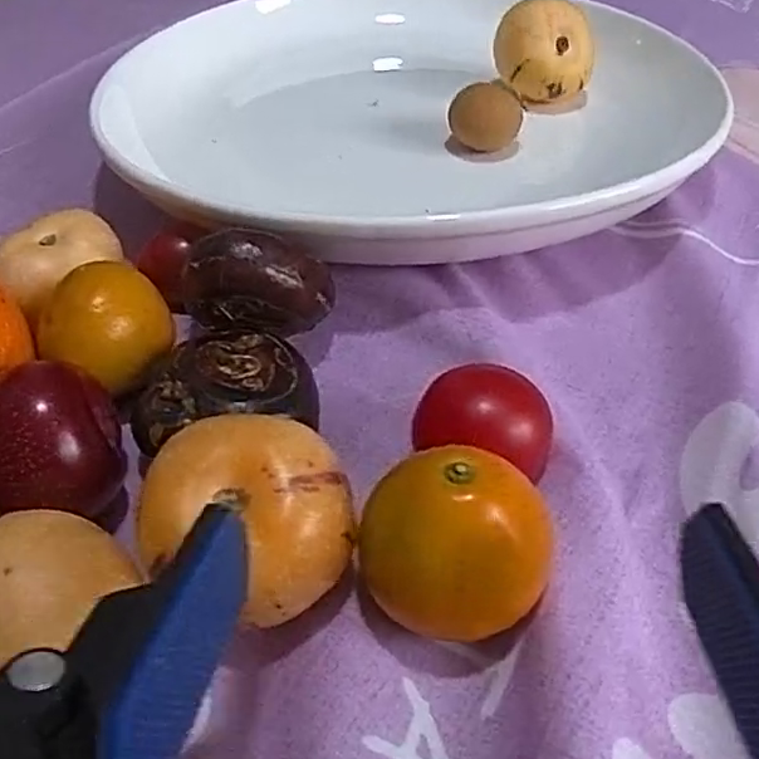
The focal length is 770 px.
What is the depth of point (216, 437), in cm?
14.6
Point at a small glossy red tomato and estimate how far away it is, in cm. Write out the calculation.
Position in the image: (485, 406)
Opposite edges: (423, 397), (551, 433)
Span in the image = sqrt((551 - 423)^2 + (433 - 397)^2) = 133 px
Physical span: about 3.0 cm
Depth = focal length * physical span / span in the image = 770 * 3.0 / 133 = 17.4 cm
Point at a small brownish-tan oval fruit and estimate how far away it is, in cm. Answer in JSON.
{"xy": [485, 117], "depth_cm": 28.2}
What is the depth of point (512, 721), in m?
0.136
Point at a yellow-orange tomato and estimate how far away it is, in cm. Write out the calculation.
Position in the image: (458, 530)
Opposite edges: (359, 530), (551, 557)
Span in the image = sqrt((551 - 359)^2 + (557 - 530)^2) = 194 px
Physical span: about 3.7 cm
Depth = focal length * physical span / span in the image = 770 * 3.7 / 194 = 14.7 cm
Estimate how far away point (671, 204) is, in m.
0.285
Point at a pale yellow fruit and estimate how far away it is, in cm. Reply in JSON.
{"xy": [59, 241], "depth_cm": 20.6}
